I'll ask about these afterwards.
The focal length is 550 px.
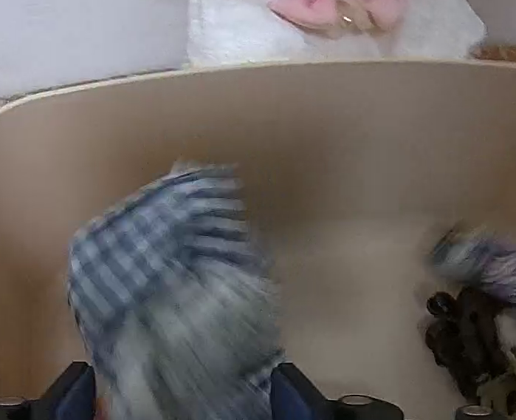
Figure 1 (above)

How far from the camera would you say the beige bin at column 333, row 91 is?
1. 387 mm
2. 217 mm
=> 2
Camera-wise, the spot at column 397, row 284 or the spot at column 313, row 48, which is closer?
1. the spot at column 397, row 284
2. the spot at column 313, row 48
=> 2
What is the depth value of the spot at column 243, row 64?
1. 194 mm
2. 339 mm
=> 1
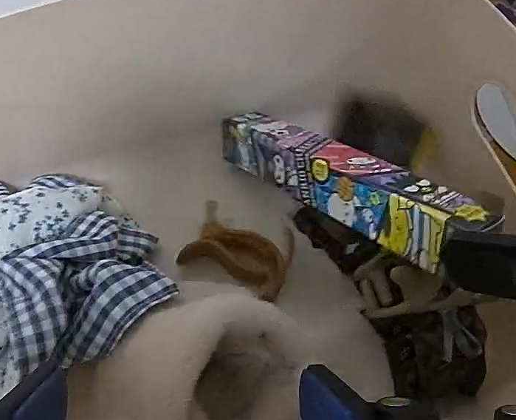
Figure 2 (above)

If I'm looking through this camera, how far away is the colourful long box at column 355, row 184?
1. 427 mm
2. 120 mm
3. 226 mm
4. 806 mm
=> 3
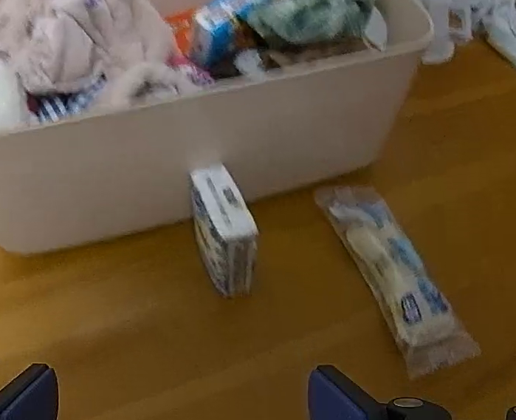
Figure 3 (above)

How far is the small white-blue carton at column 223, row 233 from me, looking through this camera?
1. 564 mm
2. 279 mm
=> 2
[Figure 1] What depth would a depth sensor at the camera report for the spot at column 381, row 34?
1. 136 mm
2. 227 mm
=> 2
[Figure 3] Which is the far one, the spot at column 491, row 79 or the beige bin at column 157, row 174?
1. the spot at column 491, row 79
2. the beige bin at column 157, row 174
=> 1
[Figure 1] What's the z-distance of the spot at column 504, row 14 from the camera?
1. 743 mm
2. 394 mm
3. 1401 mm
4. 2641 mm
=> 2
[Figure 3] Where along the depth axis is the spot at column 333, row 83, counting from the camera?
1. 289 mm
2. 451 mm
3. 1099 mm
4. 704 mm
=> 1
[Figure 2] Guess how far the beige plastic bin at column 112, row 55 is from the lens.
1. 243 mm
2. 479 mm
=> 1
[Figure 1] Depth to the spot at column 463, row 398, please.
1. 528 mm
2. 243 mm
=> 2
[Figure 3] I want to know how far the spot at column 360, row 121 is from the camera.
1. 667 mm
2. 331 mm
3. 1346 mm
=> 2
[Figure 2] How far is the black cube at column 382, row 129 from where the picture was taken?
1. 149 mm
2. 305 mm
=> 2
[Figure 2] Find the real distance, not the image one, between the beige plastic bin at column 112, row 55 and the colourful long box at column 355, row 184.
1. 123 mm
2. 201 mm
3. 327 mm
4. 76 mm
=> 1
